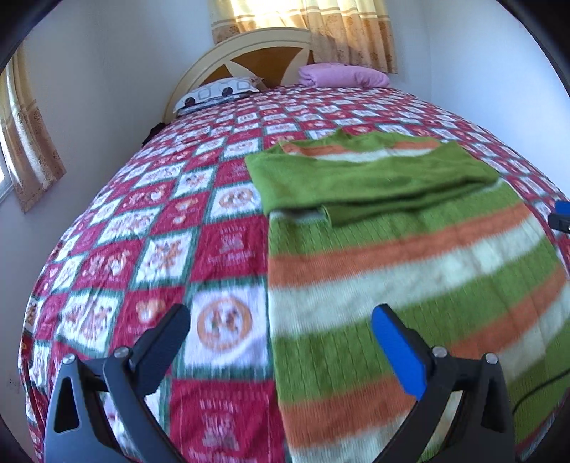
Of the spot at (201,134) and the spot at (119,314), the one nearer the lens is the spot at (119,314).
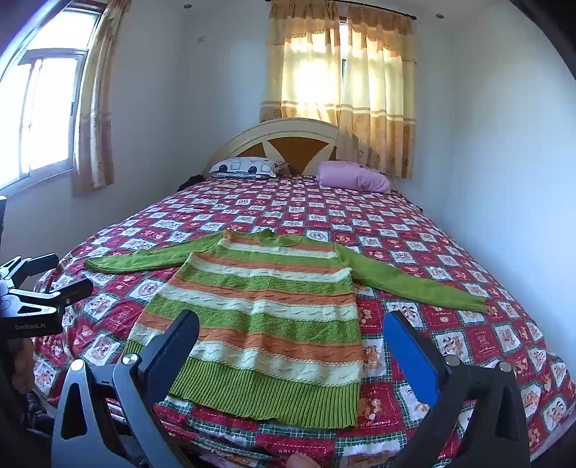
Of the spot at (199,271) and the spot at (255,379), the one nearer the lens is the spot at (255,379).
